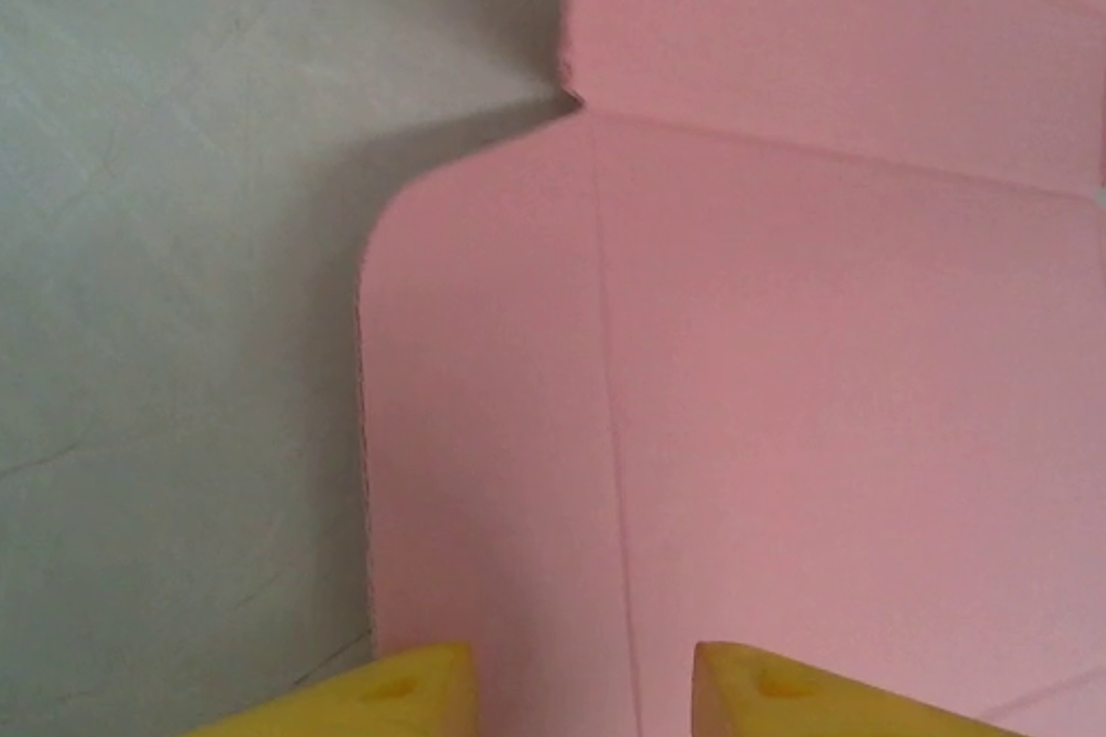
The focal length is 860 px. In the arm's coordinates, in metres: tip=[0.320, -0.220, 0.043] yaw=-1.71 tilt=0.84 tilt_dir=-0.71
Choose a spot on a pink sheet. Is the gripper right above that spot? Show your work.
Pink sheet: at (786, 352)
Spot straight below the gripper: (504, 671)
Gap right in the picture ≈ 0.048 m
Gap up in the picture ≈ 0.047 m
Picture right, in the arm's axes = (cos(yaw), sin(yaw)) = (cos(-1.71), sin(-1.71)) = (-0.139, -0.990)
Picture up, in the arm's axes = (-sin(yaw), cos(yaw)) = (0.990, -0.139)
Move = gap right × picture right + gap up × picture up = 0.048 × (-0.139, -0.990) + 0.047 × (0.990, -0.139) = (0.040, -0.054) m
Target = tip + move = (0.320, -0.220) + (0.040, -0.054) = (0.360, -0.274) m
Distance to move = √(0.040² + (-0.054)²) = 0.067 m
Lined up (within 0.02 m)? 0.067 ≥ 0.02, so no
